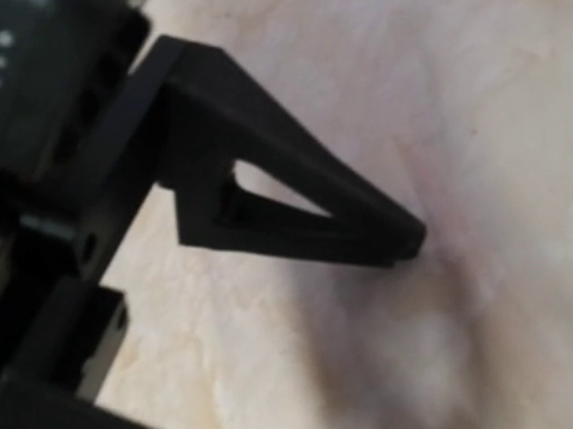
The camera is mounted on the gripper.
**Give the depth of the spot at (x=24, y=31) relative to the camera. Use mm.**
90mm

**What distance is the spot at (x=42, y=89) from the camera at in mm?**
98mm

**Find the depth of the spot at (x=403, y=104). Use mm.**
224mm

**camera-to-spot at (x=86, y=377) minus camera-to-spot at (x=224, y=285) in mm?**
-90mm

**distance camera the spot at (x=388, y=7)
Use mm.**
248mm

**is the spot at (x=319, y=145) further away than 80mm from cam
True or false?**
true

